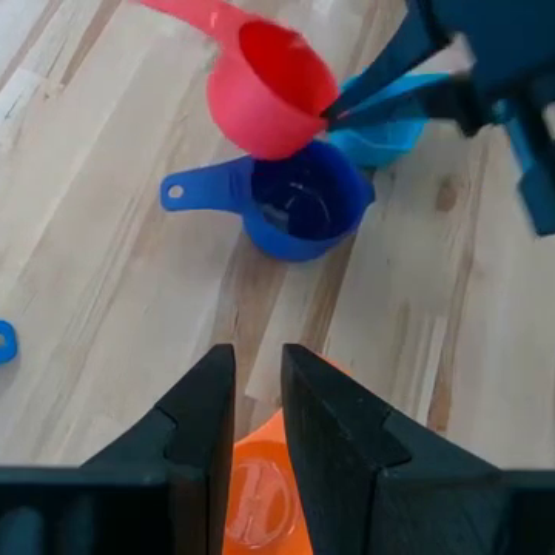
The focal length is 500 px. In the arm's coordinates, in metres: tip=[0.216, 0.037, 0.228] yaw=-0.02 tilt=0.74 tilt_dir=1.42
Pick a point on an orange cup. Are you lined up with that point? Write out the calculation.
Orange cup: pixel (259, 501)
Going straight down, the gripper lands at: (190, 445)
Offset right in the image ≈ 0.046 m
Offset up in the image ≈ -0.034 m
Image right, in the arm's axes = (cos(yaw), sin(yaw)) = (cos(-0.02), sin(-0.02)) = (1.000, -0.020)
Image up, in the arm's axes = (-sin(yaw), cos(yaw)) = (0.020, 1.000)
Move = offset right × image right + offset up × image up = 0.046 × (1.000, -0.020) + (-0.034) × (0.020, 1.000) = (0.045, -0.035) m
New position = tip + move = (0.216, 0.037) + (0.045, -0.035) = (0.261, 0.002) m
Distance to move = √(0.045² + (-0.035)²) = 0.057 m
Lined up (within 0.02 m)? 0.057 ≥ 0.02, so no
